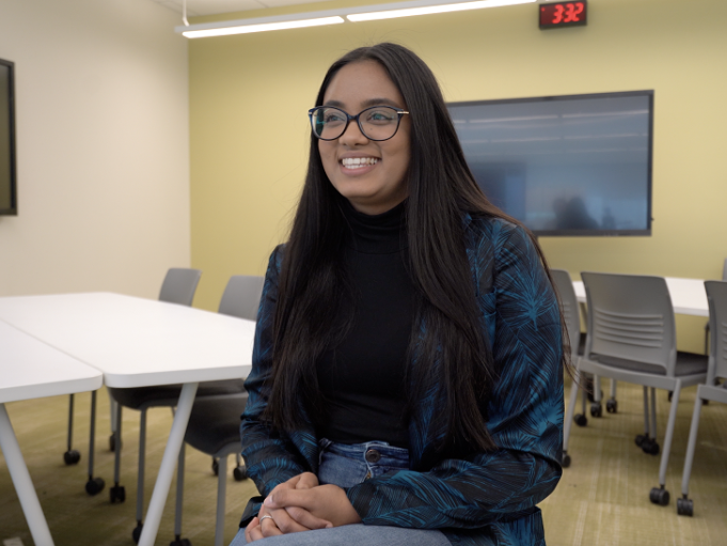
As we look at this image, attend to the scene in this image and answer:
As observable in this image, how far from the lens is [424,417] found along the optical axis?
3.53ft

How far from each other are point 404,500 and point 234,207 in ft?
17.8

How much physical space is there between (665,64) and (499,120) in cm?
120

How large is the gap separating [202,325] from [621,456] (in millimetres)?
2119

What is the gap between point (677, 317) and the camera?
5098 millimetres

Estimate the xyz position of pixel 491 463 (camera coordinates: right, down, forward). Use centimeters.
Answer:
(19, 28, 103)

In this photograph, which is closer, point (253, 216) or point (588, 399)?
point (588, 399)

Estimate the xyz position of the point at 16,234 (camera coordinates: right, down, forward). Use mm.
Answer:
(-2253, -250, 4353)

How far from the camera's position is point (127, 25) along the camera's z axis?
5366 mm

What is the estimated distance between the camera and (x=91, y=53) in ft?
16.3

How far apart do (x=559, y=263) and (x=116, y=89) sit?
3.69 metres

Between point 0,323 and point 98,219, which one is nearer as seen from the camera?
point 0,323

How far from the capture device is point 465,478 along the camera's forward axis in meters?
1.01

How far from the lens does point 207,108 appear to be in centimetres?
619

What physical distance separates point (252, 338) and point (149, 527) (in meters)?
0.61

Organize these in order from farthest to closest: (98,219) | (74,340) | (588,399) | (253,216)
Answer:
(253,216)
(98,219)
(588,399)
(74,340)

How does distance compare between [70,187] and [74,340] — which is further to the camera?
[70,187]

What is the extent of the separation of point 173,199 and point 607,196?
359cm

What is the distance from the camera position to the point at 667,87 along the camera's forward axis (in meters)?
5.03

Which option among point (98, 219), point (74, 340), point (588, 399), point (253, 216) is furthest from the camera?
point (253, 216)

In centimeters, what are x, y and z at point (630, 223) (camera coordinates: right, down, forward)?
(188, -35, 496)

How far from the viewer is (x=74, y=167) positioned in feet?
15.9

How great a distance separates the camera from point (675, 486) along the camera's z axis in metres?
2.86
